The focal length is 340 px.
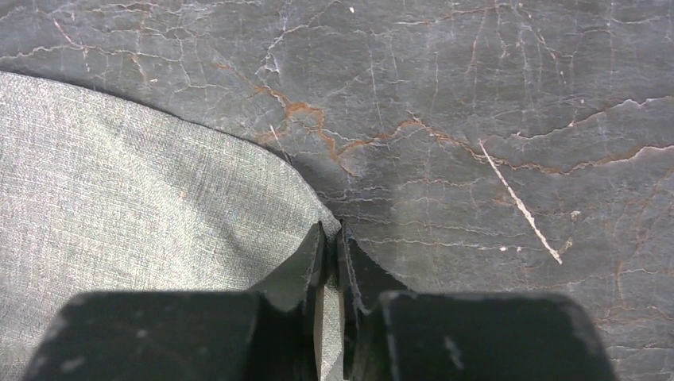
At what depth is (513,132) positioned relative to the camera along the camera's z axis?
145mm

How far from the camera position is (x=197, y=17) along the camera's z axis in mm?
138

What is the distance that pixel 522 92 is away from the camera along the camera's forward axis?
0.142m

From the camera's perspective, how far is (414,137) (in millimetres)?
146

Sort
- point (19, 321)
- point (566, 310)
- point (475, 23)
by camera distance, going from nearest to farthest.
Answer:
point (566, 310), point (475, 23), point (19, 321)

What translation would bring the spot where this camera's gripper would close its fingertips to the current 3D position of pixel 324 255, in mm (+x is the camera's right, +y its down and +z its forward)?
(-2, 5, -31)

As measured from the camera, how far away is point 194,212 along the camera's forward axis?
0.149 meters

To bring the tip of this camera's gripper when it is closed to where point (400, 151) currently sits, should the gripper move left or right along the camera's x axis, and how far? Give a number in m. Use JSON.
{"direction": "right", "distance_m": 0.029}

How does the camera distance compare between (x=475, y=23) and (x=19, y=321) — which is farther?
(x=19, y=321)

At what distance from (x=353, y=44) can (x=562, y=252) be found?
0.428ft

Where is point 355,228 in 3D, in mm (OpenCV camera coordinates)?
(9, 16, 153)

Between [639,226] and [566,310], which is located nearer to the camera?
[566,310]

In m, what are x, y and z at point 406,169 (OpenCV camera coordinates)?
(0.031, -0.010, 0.148)

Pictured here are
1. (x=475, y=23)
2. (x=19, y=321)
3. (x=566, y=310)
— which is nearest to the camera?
(x=566, y=310)

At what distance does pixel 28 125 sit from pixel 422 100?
0.550 ft

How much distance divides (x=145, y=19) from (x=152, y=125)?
0.140 feet

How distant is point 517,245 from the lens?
154 mm

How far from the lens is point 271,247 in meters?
0.155

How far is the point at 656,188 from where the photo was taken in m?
0.149

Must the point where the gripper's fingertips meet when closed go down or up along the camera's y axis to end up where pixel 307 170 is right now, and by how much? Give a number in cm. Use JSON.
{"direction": "up", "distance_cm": 2.6}

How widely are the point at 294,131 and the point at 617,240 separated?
152mm

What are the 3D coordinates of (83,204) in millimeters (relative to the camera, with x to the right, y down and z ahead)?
(-112, 6, 152)

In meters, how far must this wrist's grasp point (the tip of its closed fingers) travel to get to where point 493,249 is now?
0.074

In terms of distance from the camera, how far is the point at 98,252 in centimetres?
15.6

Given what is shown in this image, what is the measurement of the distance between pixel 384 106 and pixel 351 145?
21mm

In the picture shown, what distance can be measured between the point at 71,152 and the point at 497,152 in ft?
0.604

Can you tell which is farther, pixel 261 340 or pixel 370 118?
pixel 370 118
